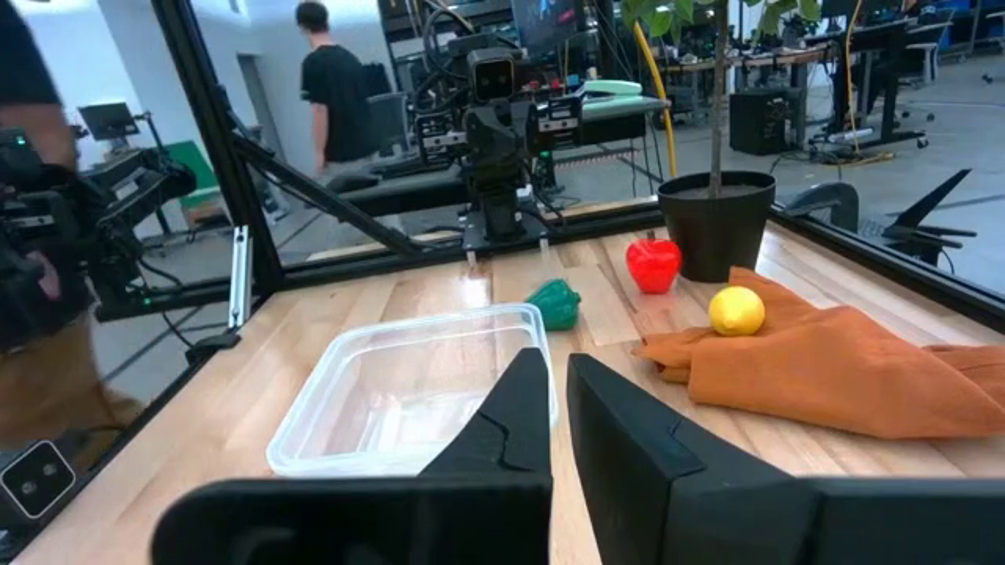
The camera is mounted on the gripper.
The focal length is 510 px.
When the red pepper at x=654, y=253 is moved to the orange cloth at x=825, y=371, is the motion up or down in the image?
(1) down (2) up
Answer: 1
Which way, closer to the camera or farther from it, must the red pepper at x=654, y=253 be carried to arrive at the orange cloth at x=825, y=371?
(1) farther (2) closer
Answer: 2
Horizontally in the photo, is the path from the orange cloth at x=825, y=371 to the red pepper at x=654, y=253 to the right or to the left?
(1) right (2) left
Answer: 2
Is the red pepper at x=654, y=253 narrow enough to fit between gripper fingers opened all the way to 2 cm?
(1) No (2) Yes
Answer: 1
